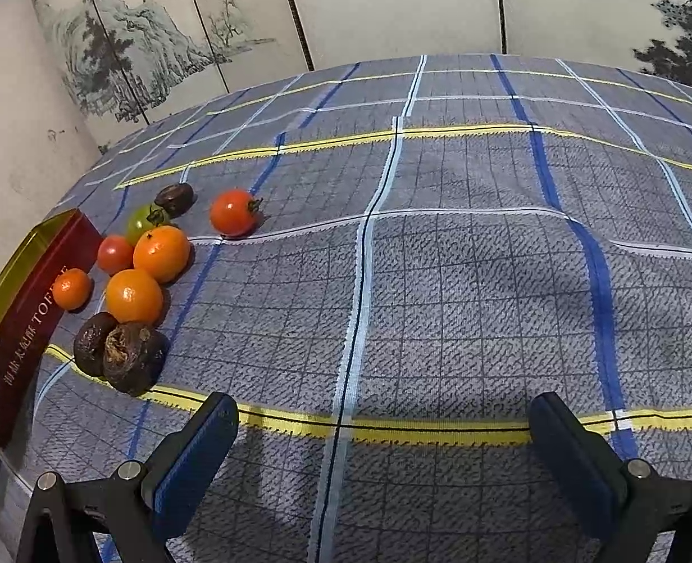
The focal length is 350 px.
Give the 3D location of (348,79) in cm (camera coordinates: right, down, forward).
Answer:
(-0.3, -28.1, 42.2)

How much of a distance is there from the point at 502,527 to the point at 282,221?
0.654ft

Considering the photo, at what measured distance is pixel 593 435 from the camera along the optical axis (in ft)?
0.215

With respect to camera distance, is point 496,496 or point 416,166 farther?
point 416,166

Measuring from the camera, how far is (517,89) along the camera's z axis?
29.5 cm

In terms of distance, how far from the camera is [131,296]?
0.171 metres

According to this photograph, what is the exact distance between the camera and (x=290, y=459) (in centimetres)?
11.6

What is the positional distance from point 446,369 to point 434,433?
0.026m

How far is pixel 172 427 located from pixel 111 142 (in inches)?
75.54

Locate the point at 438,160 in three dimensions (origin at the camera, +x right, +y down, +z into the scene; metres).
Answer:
(0.062, -0.083, 0.220)

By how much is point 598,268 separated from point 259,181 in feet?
0.791

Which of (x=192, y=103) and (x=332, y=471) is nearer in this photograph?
(x=332, y=471)

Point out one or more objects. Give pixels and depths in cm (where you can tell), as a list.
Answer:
- checked blue-grey tablecloth (469,278): 14.8 cm
- tin (20,323)

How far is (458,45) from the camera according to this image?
0.654 m

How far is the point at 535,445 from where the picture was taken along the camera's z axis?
0.090 meters

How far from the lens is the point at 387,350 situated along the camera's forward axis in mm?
137

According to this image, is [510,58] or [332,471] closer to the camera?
[332,471]

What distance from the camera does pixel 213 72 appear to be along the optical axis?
1.057 meters
